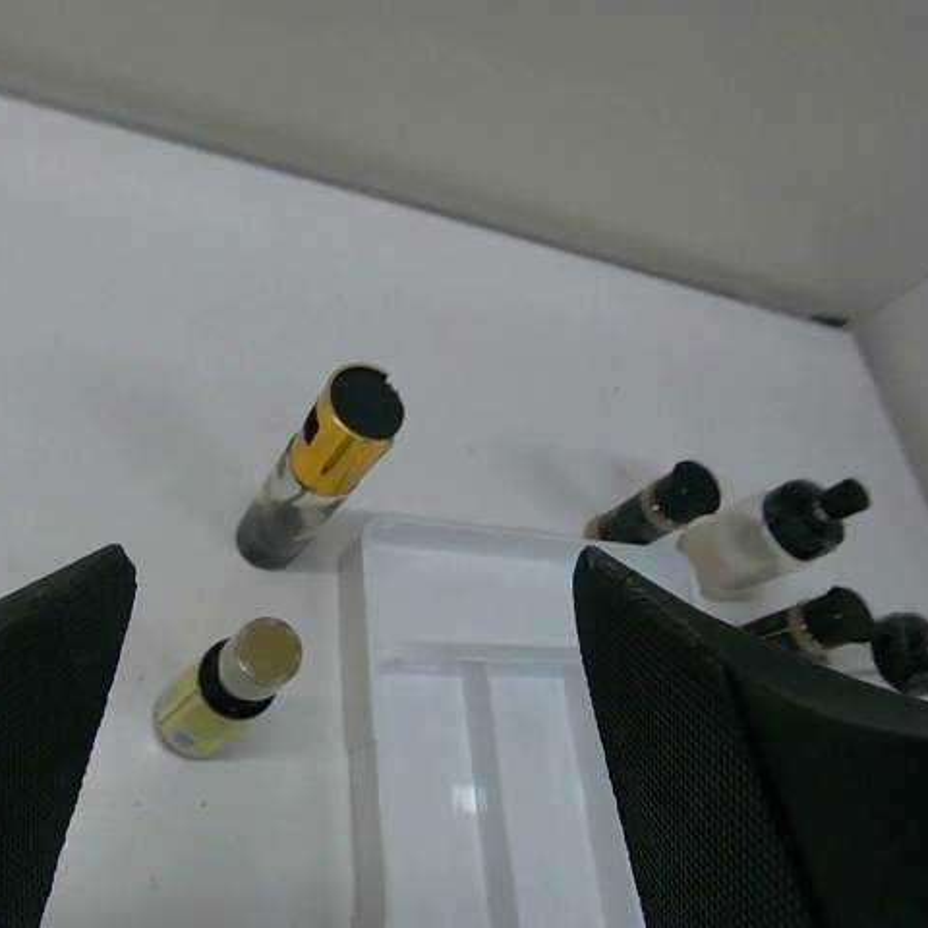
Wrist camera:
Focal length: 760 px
gripper opening for the black-capped yellow bottle @ [350, 426]: 3.8 cm
the black cap @ [685, 493] aperture needed: 4.1 cm
larger camera distance the white tray @ [484, 803] or the black-capped yellow bottle @ [350, 426]: the white tray
measured depth of the black cap @ [685, 493]: 51.0 cm
